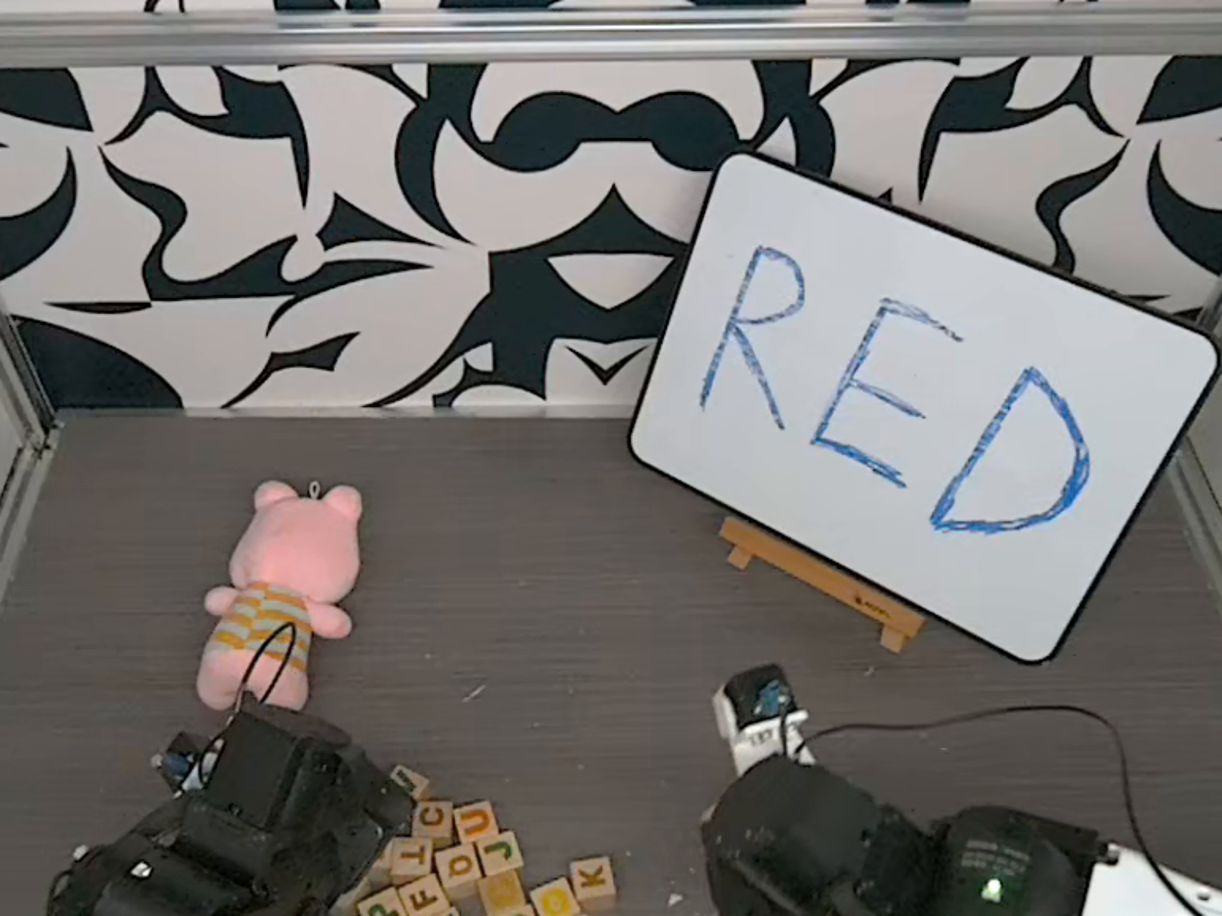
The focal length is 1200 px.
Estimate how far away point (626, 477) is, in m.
1.125
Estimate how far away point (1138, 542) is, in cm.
91.9
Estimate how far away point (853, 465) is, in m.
1.013
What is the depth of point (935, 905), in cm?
52.6
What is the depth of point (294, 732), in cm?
62.7
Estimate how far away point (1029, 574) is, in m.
0.944
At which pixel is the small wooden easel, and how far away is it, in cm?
(899, 620), 101.9 cm
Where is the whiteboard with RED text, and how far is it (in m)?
(972, 431), 0.951 m
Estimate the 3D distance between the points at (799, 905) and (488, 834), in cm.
38.3
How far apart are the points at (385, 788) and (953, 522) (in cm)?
52.1
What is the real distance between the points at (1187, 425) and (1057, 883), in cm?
48.7
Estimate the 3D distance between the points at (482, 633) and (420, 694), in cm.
7.9
